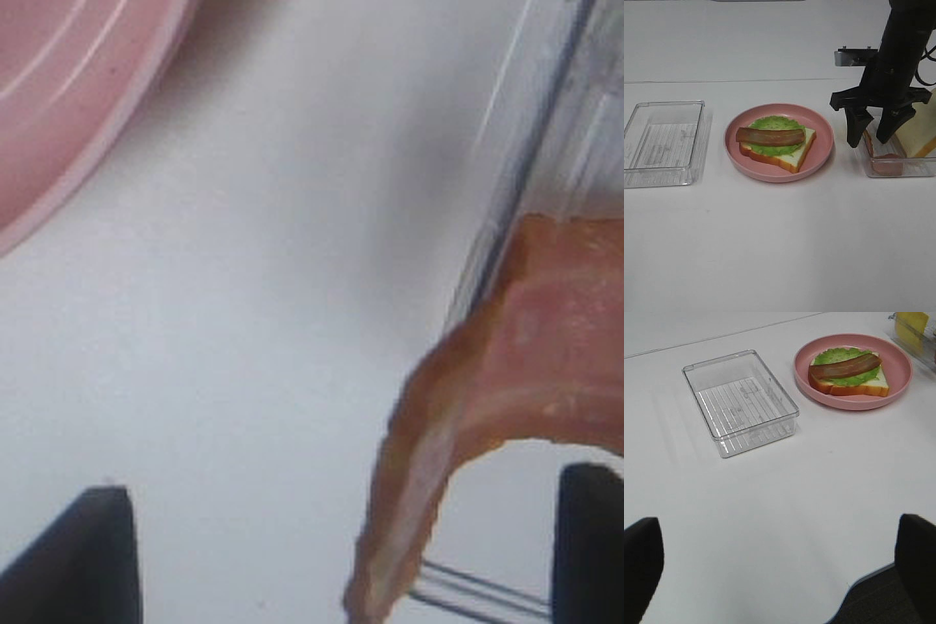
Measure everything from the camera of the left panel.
**Question:** How far apart are the spot at [440, 169] and the spot at [148, 238] in real space, point to point? Roughly is fine.
**Answer:** 2 inches

**Question:** How far apart are the spot at [545, 217] and the spot at [87, 297] in real space, point to point? Roughly is fine.
**Answer:** 3 inches

**Question:** How far apart are the spot at [266, 412] and the spot at [57, 442] in real space, point to point? Roughly is fine.
**Answer:** 2 inches

**Question:** Quick one: the spot at [440, 169] nearer the lens than the spot at [314, 559]?
**Answer:** Yes

**Question:** Depth reading at the spot at [545, 217]? Roughly is fine.
**Answer:** 7 inches

